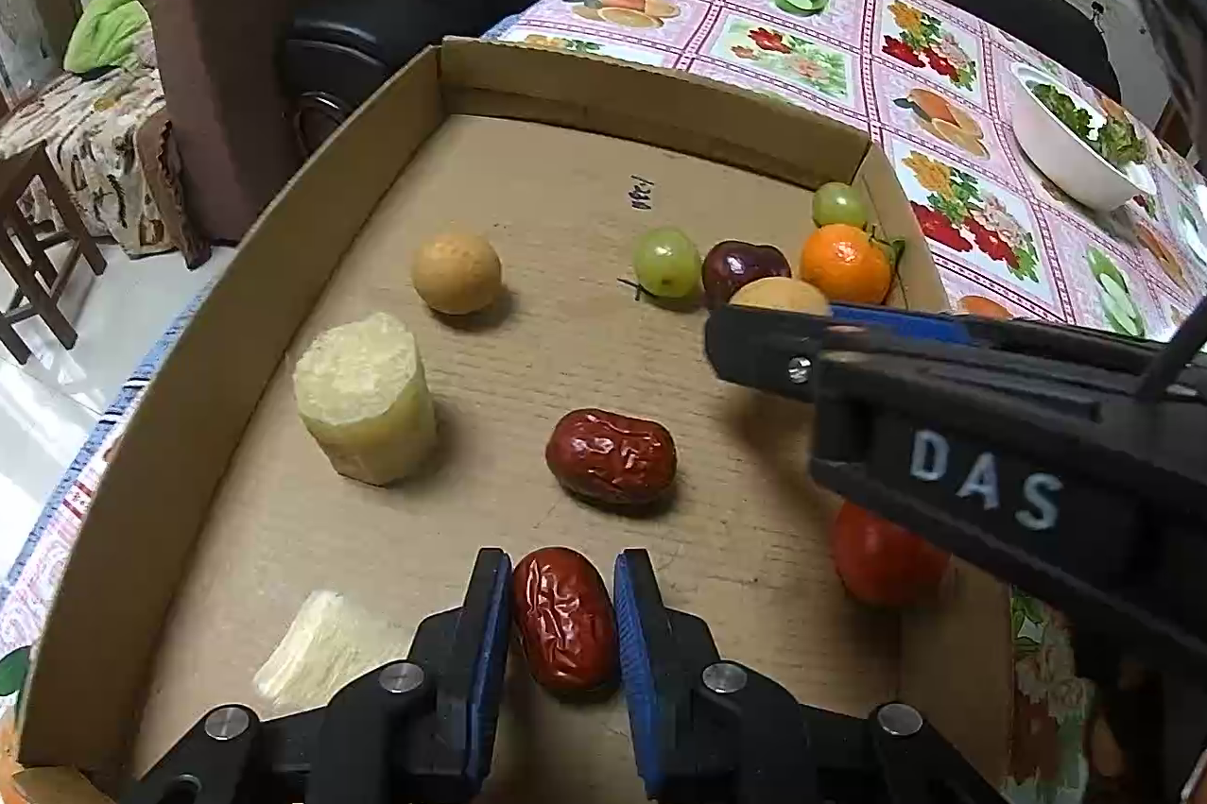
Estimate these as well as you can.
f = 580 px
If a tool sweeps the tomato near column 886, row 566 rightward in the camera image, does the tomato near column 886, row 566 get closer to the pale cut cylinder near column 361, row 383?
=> No.
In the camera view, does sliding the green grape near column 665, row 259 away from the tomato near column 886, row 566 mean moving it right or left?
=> Left.
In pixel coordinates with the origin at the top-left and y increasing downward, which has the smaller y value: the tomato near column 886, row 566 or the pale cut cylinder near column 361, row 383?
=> The pale cut cylinder.
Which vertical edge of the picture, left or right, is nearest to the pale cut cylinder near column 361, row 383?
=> Left.
